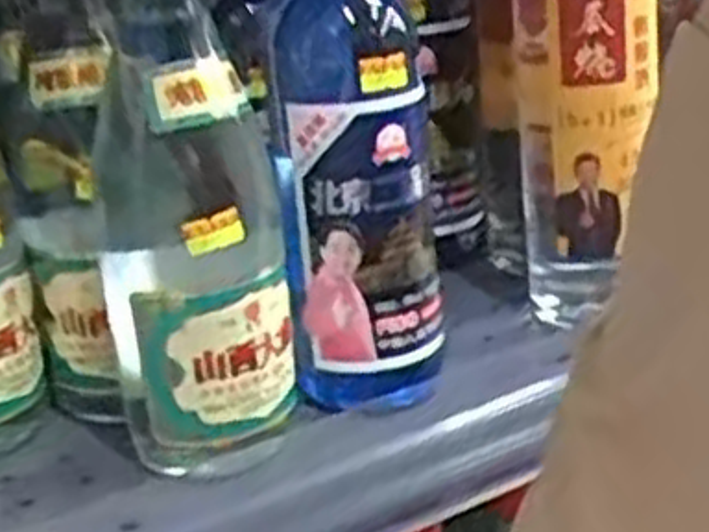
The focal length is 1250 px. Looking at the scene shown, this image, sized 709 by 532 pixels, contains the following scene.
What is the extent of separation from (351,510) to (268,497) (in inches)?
1.42

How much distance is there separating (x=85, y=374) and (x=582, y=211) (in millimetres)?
231

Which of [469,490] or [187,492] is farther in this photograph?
[469,490]

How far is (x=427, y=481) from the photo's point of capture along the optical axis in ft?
1.716

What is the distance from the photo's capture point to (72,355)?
53.6cm

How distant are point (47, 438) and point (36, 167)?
0.113 m

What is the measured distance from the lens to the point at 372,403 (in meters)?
0.514

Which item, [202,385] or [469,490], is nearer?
[202,385]

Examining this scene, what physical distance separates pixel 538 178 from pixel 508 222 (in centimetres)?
11.7

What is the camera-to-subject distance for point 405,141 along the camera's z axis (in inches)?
19.56

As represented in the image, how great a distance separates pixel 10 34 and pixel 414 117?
0.180 m

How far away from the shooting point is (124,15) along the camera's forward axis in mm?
463

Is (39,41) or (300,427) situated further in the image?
(39,41)

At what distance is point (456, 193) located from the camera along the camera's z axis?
67.0cm

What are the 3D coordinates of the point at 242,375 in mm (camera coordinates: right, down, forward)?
(-42, 42, 480)

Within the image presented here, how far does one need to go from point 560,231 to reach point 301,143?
0.487 ft

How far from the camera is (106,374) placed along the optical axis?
0.536 meters

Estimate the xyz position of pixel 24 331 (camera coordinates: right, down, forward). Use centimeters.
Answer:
(-13.2, 2.6, 51.2)

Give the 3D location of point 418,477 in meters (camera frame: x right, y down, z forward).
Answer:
(0.027, 0.087, 0.520)

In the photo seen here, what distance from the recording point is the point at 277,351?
0.489 metres

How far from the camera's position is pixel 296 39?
0.475 meters
